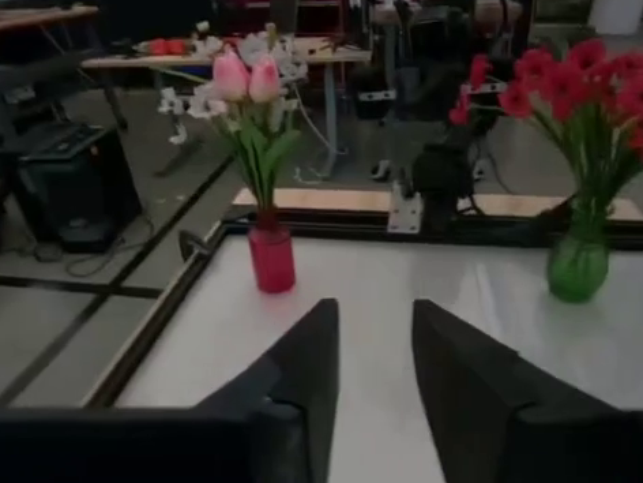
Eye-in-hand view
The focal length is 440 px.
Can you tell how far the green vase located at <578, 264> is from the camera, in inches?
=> Its depth is about 21.3 in.
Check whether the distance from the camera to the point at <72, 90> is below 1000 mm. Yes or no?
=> No.
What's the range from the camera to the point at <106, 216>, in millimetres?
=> Its depth is about 2391 mm.
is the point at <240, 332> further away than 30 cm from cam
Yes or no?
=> Yes.
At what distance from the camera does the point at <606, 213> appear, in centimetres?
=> About 50.5 cm.
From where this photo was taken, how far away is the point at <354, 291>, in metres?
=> Its depth is about 0.637 m.
